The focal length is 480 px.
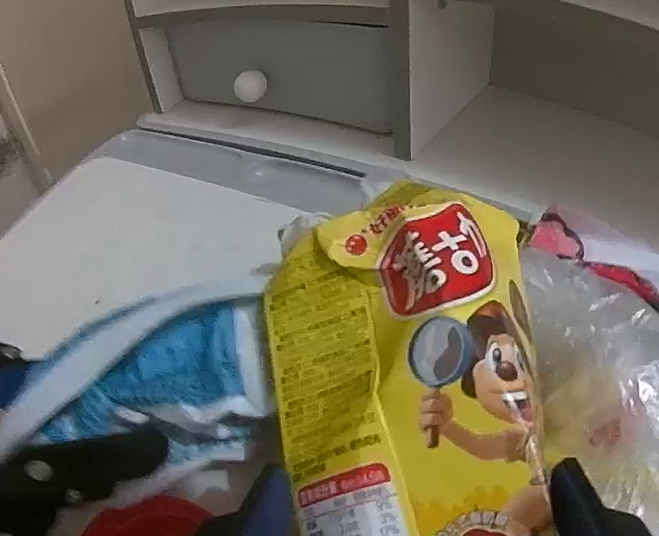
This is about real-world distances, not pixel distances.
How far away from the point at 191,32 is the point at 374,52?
172mm

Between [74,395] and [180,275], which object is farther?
[180,275]

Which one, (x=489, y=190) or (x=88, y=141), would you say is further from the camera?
(x=88, y=141)

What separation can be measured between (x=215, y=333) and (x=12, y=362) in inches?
3.21

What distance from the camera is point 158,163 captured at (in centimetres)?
35.3

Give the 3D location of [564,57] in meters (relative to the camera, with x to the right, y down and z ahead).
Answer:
(0.172, -0.174, 0.322)

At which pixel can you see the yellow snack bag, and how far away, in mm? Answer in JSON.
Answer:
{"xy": [419, 435], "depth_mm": 103}

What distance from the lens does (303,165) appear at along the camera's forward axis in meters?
0.317

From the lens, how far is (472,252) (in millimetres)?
119

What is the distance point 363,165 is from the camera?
0.304 m

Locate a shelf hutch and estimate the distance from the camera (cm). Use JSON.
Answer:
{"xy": [654, 34], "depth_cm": 16.1}

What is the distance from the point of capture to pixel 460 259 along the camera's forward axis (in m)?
0.118

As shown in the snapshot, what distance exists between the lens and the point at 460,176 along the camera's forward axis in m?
0.286

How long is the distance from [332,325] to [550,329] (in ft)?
0.259

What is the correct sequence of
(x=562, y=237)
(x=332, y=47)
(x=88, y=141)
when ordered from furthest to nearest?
(x=88, y=141), (x=332, y=47), (x=562, y=237)

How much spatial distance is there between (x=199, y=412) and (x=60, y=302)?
187 mm

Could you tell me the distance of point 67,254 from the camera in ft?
0.972

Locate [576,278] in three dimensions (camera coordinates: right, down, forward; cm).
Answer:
(9.2, 0.2, 16.5)

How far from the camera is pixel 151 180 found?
33.8 centimetres
